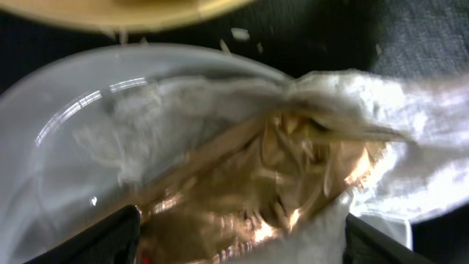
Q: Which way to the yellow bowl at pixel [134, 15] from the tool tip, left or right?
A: The yellow bowl at pixel [134, 15]? left.
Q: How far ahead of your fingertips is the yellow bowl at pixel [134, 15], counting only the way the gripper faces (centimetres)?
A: Looks like 2.0 centimetres.
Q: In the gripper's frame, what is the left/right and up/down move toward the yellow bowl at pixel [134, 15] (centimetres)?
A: Move the gripper 3.4 centimetres to the left and 7.4 centimetres up.
